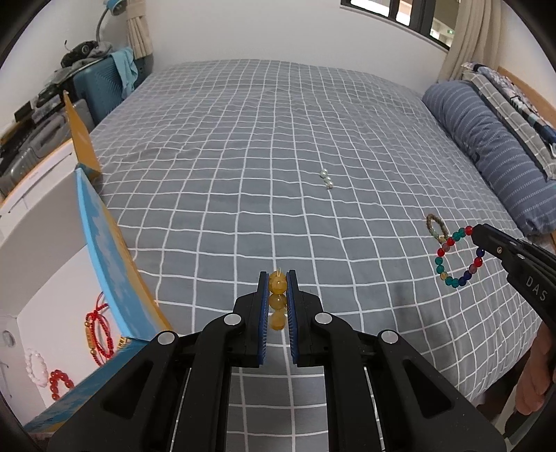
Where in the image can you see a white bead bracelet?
(36, 368)

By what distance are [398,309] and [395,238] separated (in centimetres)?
11.4

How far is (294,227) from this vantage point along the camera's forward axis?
30.0 centimetres

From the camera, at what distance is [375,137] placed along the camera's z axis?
52.9 cm

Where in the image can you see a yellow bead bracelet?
(278,285)

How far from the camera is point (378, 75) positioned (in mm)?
848

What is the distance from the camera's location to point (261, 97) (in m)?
0.631

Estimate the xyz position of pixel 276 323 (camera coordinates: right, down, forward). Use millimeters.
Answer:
(0, 55, 115)

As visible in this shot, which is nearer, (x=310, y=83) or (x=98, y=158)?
(x=98, y=158)

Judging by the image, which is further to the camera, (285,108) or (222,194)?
(285,108)

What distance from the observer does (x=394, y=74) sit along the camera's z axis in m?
0.823

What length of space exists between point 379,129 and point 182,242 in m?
0.651

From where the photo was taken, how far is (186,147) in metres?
0.418

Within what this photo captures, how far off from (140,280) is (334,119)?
0.632 meters

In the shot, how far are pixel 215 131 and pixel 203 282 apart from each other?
1.259 feet

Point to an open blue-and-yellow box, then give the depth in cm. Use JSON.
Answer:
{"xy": [105, 243], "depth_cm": 15.9}

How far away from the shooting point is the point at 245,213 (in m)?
0.310

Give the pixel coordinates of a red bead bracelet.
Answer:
(59, 382)

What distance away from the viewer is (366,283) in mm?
256

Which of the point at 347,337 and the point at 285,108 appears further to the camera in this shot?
the point at 285,108

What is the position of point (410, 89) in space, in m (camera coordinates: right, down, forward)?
(0.776, -0.800, 0.853)
